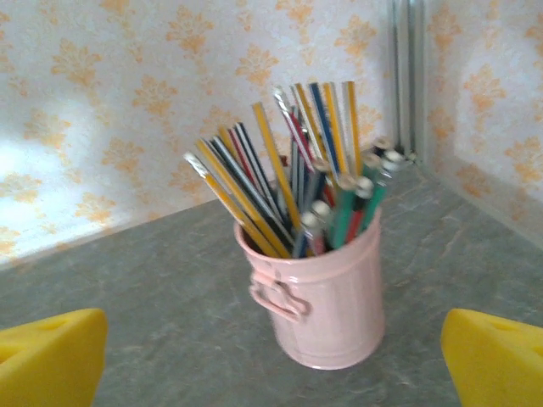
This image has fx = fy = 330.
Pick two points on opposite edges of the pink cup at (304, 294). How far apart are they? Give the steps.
Physical size ≈ 8.7 cm
Endpoints: (255, 299), (381, 287)
Apparent size = sqrt((381 - 255)^2 + (299 - 287)^2) = 127 px
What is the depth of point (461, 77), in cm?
40.3
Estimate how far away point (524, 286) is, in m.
0.267
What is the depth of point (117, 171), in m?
0.467
